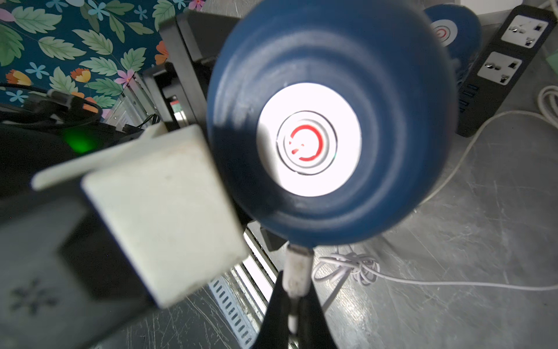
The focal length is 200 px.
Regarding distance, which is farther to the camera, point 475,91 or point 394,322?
point 394,322

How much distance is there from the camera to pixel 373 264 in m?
0.297

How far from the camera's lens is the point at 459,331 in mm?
253

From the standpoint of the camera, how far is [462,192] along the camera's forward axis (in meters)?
0.271

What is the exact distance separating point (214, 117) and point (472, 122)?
324 millimetres

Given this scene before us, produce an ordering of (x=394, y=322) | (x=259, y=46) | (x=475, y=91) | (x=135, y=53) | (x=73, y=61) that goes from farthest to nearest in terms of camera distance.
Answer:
(x=135, y=53)
(x=73, y=61)
(x=394, y=322)
(x=475, y=91)
(x=259, y=46)

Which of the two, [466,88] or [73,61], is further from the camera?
[73,61]

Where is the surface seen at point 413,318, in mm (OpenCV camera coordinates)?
(174, 193, 272)

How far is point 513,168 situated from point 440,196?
0.089 metres

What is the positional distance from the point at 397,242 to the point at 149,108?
2.131ft

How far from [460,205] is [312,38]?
1.074ft

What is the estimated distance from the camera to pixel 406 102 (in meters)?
0.050

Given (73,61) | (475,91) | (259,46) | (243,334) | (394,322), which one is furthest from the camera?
(73,61)

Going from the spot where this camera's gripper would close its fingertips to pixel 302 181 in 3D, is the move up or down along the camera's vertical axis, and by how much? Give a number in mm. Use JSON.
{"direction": "up", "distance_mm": 47}

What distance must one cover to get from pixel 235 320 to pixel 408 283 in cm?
30.0

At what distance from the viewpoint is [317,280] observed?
0.320 meters

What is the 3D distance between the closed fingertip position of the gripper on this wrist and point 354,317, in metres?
0.276

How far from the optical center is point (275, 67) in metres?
0.057

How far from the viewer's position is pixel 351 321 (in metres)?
0.298

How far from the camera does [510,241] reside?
24.7cm

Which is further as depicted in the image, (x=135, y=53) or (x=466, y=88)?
(x=135, y=53)

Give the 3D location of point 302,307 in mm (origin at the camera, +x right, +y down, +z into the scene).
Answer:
(5, 47, 71)

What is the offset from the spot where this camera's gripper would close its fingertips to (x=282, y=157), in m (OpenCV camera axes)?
(-0.002, -0.054, -0.032)

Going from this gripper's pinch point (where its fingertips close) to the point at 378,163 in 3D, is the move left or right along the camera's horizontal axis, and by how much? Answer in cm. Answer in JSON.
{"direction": "right", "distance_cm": 2.5}

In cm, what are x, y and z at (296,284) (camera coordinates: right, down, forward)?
(0.3, 4.1, 7.5)

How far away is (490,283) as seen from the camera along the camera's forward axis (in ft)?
0.814

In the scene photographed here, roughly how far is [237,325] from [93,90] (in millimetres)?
669
